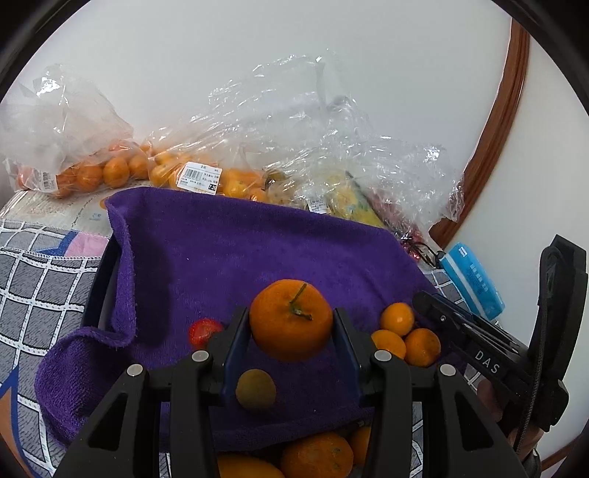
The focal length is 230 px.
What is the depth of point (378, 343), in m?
0.159
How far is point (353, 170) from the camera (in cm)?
31.6
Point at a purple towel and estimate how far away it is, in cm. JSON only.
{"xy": [197, 256], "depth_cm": 19.0}
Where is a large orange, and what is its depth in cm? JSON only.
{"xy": [291, 319], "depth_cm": 9.9}
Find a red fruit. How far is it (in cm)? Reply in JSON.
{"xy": [201, 331], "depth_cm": 12.1}
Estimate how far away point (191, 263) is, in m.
0.181
